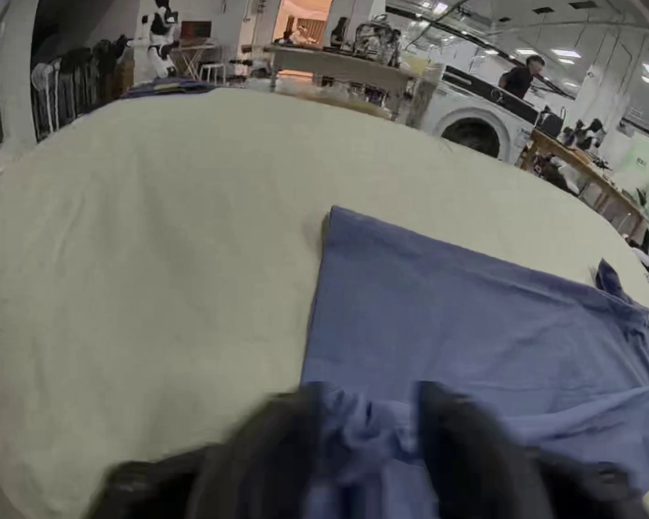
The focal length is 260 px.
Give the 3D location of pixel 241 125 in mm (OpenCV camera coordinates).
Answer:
(-161, -246, 429)

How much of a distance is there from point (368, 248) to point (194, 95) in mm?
707

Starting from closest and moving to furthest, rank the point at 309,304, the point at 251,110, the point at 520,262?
1. the point at 309,304
2. the point at 520,262
3. the point at 251,110

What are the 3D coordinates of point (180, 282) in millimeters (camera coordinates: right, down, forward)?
(-108, 16, 177)

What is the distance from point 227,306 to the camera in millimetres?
171

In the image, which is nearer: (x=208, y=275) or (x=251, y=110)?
(x=208, y=275)

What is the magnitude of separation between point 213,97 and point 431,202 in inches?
25.08

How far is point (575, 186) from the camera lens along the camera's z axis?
2.737 m

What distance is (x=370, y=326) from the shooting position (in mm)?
178

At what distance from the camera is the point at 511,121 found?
38.51 inches

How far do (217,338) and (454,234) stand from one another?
27.9cm

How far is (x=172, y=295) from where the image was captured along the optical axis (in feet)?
0.553

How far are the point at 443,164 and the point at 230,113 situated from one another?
1.544 feet

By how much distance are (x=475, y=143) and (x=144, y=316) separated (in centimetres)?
151.5

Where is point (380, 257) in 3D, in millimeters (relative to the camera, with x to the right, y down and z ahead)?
(48, -2, 220)

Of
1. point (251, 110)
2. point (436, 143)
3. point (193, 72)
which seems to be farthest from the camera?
point (193, 72)

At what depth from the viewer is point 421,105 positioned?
1.135m

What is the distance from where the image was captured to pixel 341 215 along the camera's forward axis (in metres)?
0.234

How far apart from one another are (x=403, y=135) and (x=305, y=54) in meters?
0.870

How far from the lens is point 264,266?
20.2cm

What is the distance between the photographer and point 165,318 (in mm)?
155

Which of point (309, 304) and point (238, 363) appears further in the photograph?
point (309, 304)

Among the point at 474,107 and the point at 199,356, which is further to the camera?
the point at 474,107
